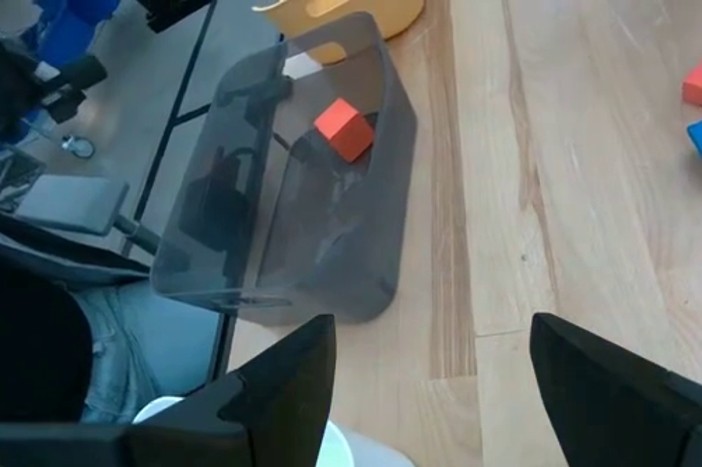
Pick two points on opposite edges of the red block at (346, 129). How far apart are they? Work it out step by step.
Physical size: about 3.1 cm
Edge pixels: (331, 145), (361, 115)
Size in the image = sqrt((361 - 331)^2 + (145 - 115)^2) = 42 px
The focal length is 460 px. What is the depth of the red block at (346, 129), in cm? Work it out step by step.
Distance from the camera = focal length * physical size / size in the image = 460 * 3.1 / 42 = 34.0 cm
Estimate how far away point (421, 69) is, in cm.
36.8
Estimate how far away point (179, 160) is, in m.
2.09
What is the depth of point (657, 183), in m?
0.24
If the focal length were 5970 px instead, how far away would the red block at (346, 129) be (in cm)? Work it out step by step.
Distance from the camera = focal length * physical size / size in the image = 5970 * 3.1 / 42 = 440.6 cm
